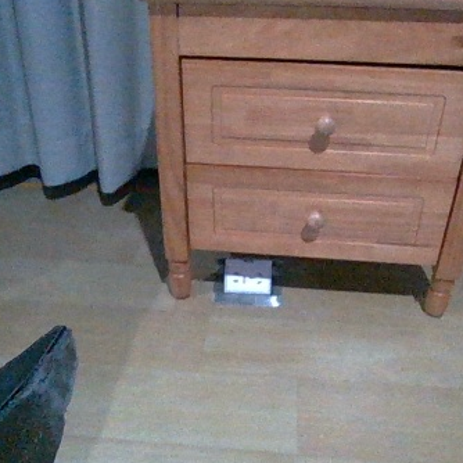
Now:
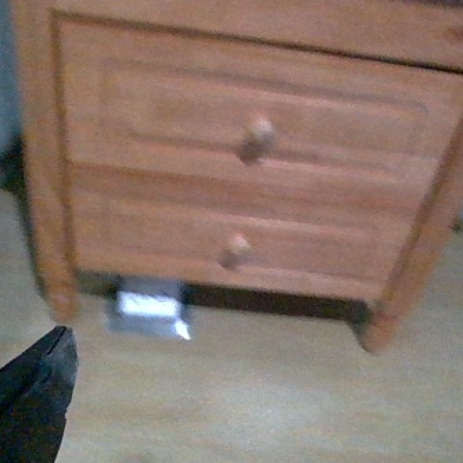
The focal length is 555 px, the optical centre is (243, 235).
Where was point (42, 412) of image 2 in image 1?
on the gripper
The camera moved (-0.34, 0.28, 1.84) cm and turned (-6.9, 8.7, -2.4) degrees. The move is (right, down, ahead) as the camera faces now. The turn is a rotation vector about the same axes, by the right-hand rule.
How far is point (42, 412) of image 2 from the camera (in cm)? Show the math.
Match in image 1: it moves with the camera, so can't triangulate
Depth ~ 8.6 cm
